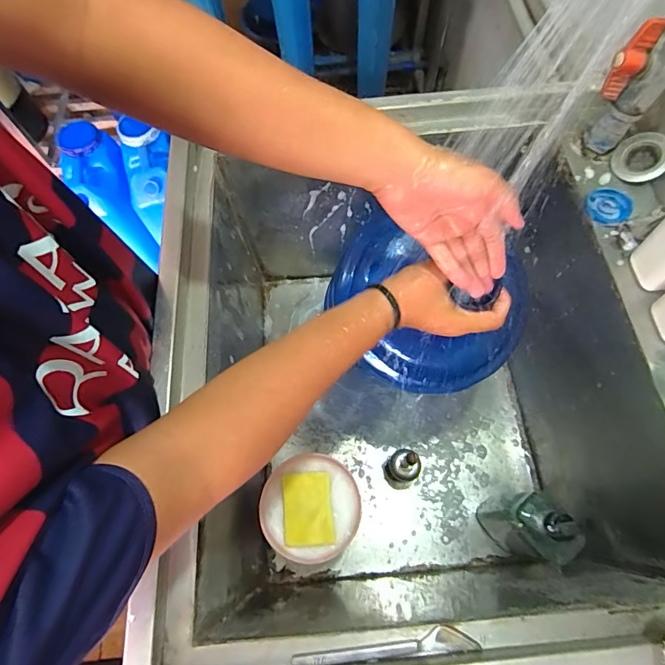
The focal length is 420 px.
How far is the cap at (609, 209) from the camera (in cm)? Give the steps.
Endpoints: (584, 206), (633, 206)
Actual size ~ 6.6 cm
Size in the image = 633 - 584 = 49 px
Depth = focal length * actual size / size in the image = 420 * 6.6 / 49 = 56.6 cm
